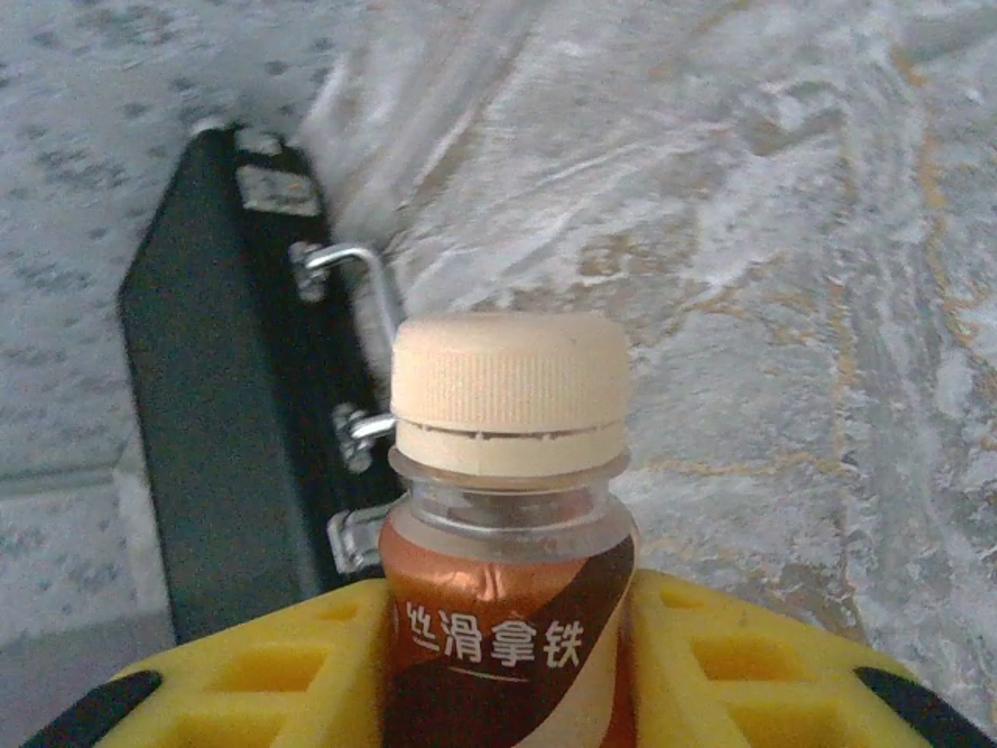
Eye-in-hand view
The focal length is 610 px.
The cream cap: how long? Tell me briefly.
Roughly 1.2 in at its longest.

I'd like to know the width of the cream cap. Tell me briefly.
Maybe 0.8 in.

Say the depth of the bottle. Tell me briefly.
Roughly 3.0 in.

